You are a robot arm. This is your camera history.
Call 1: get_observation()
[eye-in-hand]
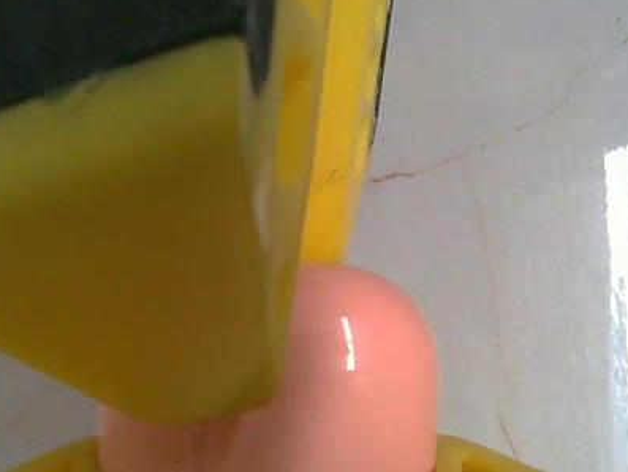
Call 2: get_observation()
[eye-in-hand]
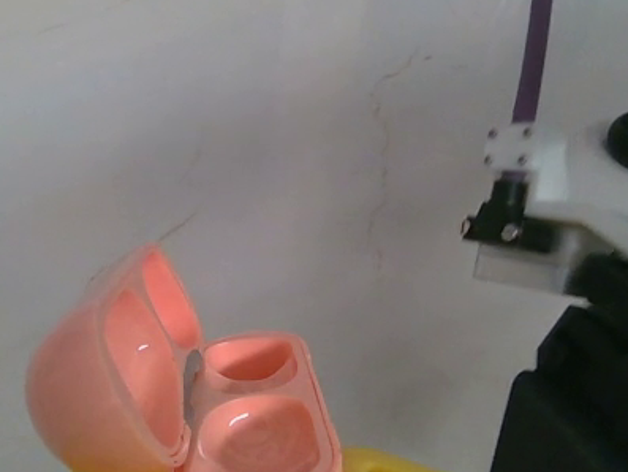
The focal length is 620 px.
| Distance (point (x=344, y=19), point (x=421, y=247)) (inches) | 8.9 |
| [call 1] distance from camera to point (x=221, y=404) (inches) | 2.4 |
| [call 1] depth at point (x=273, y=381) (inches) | 2.4 |
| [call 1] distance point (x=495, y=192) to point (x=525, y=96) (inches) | 1.3 |
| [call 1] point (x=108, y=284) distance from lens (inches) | 1.7 |
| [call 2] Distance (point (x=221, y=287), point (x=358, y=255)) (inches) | 3.1 |
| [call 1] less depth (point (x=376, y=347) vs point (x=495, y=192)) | point (x=376, y=347) |
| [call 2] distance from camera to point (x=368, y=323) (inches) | 12.9 |
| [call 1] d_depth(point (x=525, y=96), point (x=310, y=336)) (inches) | 5.1 |
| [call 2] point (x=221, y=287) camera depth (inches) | 13.0 |
